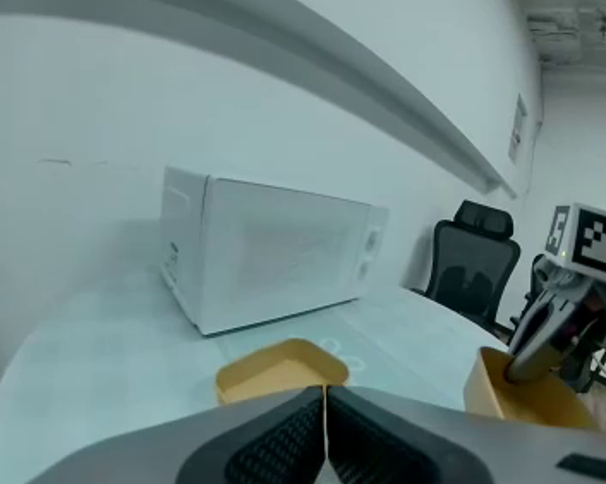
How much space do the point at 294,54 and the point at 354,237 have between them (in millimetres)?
635

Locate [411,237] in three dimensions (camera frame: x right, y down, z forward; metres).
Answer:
(0.626, -0.030, 1.430)

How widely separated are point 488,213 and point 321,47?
125.1cm

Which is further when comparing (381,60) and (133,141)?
(381,60)

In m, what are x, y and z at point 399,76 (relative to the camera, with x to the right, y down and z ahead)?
(0.339, -0.608, 0.826)

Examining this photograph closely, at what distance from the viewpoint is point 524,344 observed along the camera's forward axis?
218 mm

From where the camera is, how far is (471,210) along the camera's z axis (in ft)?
4.349

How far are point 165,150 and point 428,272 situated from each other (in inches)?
66.83

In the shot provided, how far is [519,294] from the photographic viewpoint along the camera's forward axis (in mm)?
2266

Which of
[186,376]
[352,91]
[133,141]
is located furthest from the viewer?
[352,91]

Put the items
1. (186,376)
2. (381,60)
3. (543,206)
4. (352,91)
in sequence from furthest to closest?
(543,206) > (352,91) > (381,60) > (186,376)

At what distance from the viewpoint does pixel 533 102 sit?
6.375ft

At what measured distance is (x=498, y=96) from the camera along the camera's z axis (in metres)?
1.385

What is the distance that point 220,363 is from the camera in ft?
1.154

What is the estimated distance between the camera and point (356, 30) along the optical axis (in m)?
0.658

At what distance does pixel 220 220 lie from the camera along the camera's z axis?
1.151ft

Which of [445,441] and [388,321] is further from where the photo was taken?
[388,321]

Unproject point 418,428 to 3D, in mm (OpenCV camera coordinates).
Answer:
(33, 53, 60)

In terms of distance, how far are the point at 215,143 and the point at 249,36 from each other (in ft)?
1.092

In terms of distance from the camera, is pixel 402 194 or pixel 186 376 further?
pixel 402 194

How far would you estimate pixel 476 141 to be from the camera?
4.266 ft

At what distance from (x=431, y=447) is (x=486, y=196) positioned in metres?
2.599

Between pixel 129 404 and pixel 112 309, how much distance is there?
0.745ft
